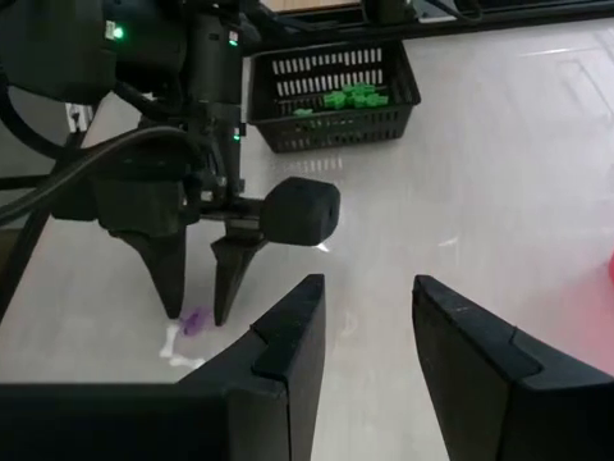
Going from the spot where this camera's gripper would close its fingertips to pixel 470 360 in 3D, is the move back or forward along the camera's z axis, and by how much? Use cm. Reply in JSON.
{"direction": "back", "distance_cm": 3.6}

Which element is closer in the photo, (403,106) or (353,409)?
(353,409)

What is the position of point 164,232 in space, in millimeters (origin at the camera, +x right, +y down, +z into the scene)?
(-80, 1, 244)

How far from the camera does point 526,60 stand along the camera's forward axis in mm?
459

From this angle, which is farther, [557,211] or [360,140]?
[360,140]

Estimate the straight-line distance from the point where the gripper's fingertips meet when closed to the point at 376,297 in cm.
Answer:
20.9

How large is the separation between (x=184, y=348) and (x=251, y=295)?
2.40 inches

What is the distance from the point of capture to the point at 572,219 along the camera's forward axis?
1.071 ft

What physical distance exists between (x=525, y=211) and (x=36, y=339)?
15.88 inches

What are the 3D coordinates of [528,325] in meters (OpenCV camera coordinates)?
(0.156, 0.067, 0.281)

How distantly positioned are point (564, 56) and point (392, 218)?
1.015ft

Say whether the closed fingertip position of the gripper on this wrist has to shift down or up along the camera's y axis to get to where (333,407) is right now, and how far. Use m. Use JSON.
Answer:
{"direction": "down", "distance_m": 0.097}

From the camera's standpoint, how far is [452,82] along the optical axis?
45.4cm

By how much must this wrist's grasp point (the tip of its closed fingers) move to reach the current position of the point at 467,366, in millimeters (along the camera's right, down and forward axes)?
(9, 6, -36)

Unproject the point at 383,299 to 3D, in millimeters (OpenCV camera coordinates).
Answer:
(57, 51, 311)

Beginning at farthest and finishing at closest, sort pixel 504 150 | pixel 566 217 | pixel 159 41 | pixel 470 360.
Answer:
pixel 504 150
pixel 566 217
pixel 159 41
pixel 470 360

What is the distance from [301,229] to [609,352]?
0.725ft

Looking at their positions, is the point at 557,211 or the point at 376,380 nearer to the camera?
the point at 376,380

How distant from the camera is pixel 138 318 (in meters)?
0.333

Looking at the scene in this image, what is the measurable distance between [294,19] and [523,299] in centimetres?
43.1

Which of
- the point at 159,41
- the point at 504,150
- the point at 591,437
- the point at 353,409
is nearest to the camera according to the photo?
the point at 591,437

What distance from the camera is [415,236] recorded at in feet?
1.113

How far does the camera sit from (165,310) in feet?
1.036

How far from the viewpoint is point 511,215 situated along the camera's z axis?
0.337 metres

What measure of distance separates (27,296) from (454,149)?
1.301ft

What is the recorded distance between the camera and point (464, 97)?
0.434 metres

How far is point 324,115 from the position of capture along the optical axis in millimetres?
375
